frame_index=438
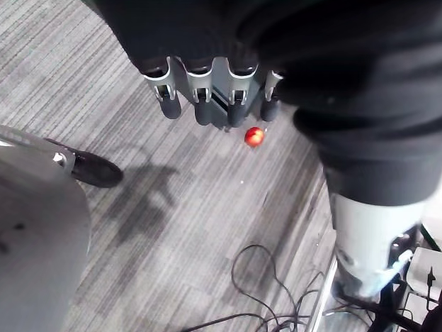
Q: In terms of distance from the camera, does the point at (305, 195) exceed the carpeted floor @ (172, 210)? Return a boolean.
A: true
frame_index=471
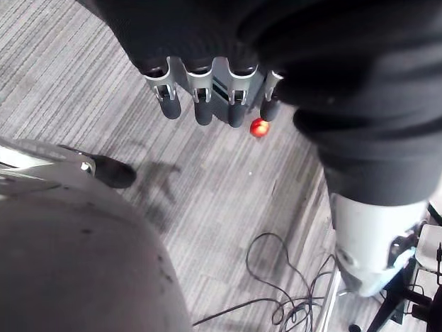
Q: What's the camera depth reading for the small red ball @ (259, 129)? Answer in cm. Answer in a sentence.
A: The small red ball @ (259, 129) sits about 69.3 centimetres away.
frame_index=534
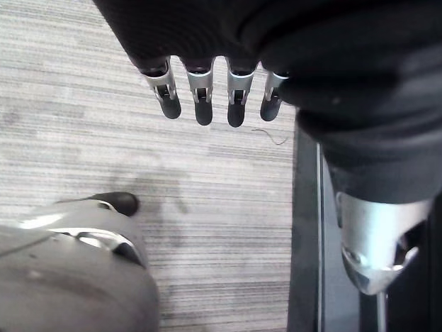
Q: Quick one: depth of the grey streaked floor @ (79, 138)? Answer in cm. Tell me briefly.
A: Depth: 54.6 centimetres.
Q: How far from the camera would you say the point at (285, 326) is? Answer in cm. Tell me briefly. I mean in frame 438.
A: Roughly 76.7 centimetres from the viewpoint.
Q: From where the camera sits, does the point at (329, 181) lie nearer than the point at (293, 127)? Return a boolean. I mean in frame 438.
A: true
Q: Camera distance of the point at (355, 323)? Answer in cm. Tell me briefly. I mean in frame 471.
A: Roughly 93.8 centimetres from the viewpoint.
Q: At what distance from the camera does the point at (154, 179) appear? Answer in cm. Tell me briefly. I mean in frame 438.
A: Roughly 60.3 centimetres.
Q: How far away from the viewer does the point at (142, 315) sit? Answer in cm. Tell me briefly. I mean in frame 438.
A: About 57.0 centimetres from the camera.
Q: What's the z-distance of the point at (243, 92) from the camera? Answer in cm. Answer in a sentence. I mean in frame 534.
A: Its depth is about 15.6 centimetres.
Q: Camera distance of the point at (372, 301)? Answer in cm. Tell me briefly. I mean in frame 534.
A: Depth: 48.6 centimetres.
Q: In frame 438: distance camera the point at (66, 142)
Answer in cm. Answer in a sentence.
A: I'd estimate 52.4 centimetres.
